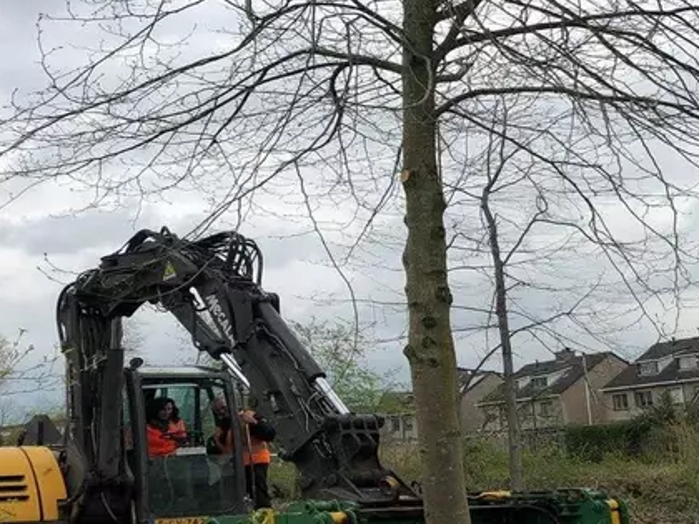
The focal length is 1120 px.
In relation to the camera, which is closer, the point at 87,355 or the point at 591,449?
the point at 87,355

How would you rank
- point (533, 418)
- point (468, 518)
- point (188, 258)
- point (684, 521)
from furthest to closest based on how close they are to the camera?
point (533, 418)
point (684, 521)
point (188, 258)
point (468, 518)

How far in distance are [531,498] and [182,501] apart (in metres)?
4.37

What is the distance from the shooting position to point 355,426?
7.43 m

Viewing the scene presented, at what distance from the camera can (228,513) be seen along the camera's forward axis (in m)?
9.42

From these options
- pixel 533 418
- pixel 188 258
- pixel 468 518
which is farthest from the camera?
pixel 533 418

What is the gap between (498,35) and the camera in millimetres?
6019

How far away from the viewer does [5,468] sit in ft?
32.2

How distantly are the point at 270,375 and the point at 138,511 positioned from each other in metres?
2.35

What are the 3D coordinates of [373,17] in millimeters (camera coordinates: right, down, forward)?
(129, -1291, 6006)

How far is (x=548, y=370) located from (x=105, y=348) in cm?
771

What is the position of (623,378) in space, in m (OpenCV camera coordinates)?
(17.02, 7.24, 68.98)

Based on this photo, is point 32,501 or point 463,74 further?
point 32,501

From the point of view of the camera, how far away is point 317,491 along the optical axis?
7.45m

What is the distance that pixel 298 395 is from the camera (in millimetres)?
7778

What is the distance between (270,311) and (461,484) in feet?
9.97

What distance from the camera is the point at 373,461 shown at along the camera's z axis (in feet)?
24.3

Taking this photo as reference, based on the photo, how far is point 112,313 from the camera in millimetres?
9980

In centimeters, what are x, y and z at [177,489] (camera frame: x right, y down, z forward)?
(-146, 193, 949)

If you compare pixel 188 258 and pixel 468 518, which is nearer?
pixel 468 518

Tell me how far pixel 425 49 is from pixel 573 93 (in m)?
0.82

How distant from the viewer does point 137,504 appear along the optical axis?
375 inches

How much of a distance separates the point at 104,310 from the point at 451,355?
505 cm
